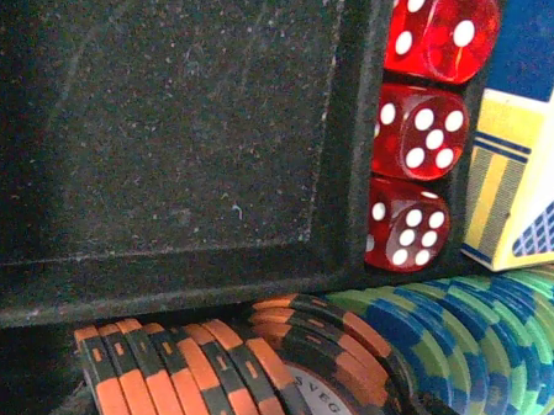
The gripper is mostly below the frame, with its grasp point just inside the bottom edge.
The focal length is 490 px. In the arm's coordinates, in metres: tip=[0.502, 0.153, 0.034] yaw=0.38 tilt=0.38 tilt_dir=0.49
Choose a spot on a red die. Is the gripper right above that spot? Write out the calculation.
Red die: at (447, 15)
Where the gripper would land: (252, 405)
Gap right in the image ≈ 0.044 m
Gap up in the image ≈ 0.070 m
Image right, in the arm's axes = (cos(yaw), sin(yaw)) = (cos(0.38), sin(0.38)) = (0.929, 0.371)
Image up, in the arm's axes = (-sin(yaw), cos(yaw)) = (-0.371, 0.929)
Move = gap right × image right + gap up × image up = 0.044 × (0.929, 0.371) + 0.070 × (-0.371, 0.929) = (0.015, 0.081) m
New position = tip + move = (0.502, 0.153) + (0.015, 0.081) = (0.517, 0.234) m
Distance to move = √(0.015² + 0.081²) = 0.082 m
Lined up (within 0.02 m)? 0.082 ≥ 0.02, so no
